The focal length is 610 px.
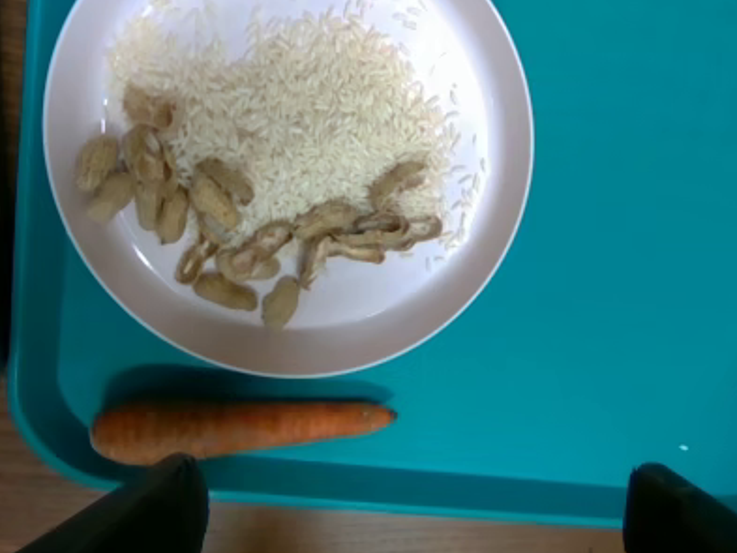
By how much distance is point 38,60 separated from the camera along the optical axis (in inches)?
8.98

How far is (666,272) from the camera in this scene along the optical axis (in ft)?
0.95

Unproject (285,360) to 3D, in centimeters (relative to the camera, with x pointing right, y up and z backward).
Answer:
(-3.5, -3.7, -27.0)

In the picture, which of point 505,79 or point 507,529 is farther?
point 507,529

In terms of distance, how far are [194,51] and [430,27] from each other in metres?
0.09

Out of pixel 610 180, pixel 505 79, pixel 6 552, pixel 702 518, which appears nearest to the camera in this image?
pixel 702 518

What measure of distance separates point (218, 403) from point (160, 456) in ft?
0.10

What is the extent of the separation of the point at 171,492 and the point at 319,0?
20.6 cm

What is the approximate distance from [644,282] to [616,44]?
0.370 feet

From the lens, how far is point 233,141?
0.24 meters

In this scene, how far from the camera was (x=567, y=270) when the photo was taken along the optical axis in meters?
0.28

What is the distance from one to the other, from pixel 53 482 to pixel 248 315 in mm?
121

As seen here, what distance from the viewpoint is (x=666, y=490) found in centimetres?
8.1

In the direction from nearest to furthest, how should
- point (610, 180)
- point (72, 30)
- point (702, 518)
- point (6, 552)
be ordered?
point (702, 518) < point (72, 30) < point (610, 180) < point (6, 552)

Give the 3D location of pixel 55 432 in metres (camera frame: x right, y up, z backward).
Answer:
(-0.133, -0.067, -0.271)

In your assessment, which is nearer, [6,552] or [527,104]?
[527,104]

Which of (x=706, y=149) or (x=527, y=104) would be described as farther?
(x=706, y=149)

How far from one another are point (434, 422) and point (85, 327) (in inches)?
6.43

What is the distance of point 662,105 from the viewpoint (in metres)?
0.27

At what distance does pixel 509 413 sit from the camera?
0.30 metres

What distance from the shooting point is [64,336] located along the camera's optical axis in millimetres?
269

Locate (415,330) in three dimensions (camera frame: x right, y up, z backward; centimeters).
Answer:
(2.1, -2.4, -26.9)

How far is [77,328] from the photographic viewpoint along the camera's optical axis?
0.27 m
